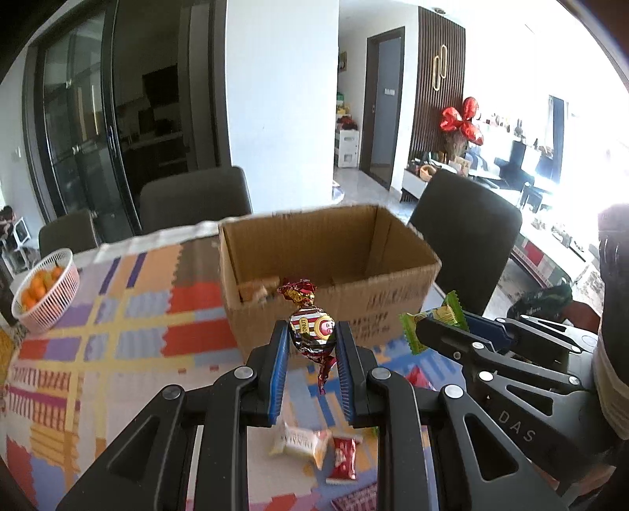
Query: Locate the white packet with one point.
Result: (301,442)
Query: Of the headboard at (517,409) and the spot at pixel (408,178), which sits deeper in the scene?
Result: I don't see the headboard anywhere in the frame.
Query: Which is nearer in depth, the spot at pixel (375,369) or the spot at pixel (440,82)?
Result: The spot at pixel (375,369).
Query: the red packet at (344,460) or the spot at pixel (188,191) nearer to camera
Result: The red packet at (344,460).
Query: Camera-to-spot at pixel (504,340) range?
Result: 11.1 centimetres.
